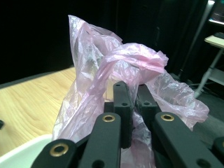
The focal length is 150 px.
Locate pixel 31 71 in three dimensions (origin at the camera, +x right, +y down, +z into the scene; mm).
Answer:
(-625, -100, 1190)

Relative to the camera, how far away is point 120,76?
0.383 feet

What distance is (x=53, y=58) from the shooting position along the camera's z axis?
1287mm

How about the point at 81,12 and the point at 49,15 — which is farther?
the point at 81,12

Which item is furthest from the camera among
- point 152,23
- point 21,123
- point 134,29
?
point 134,29

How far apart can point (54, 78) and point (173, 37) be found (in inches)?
69.28

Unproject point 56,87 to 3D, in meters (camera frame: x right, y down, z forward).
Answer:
(-0.221, 0.013, 0.613)

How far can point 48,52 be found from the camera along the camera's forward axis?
123.2 cm

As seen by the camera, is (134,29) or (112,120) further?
(134,29)

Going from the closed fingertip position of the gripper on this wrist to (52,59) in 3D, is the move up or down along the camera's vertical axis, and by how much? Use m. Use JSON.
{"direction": "up", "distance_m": 0.213}

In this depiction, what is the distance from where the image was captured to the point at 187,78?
2.10 meters

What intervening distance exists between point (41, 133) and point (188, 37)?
1991mm

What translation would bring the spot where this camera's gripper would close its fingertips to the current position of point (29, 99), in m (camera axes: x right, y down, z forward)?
(-0.298, 0.049, 0.424)

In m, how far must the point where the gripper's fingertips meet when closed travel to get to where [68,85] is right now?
0.56

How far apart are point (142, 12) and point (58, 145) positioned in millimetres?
1650

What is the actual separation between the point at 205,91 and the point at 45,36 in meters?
1.96

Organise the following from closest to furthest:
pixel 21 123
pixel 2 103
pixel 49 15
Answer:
pixel 21 123 → pixel 2 103 → pixel 49 15

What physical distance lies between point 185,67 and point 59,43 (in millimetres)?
1642

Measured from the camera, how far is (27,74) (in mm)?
1180

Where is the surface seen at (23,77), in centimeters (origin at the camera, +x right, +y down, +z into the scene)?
(-67.1, -5.0, 116.6)

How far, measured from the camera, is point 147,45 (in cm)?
160.7

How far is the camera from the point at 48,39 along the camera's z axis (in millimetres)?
1184

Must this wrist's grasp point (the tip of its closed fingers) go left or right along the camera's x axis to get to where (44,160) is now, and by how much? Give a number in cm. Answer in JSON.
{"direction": "left", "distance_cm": 3.4}

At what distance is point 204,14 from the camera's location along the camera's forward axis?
169.0 cm

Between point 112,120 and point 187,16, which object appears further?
point 187,16

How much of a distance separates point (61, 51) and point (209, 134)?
5.011 feet

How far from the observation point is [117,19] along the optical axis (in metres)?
1.52
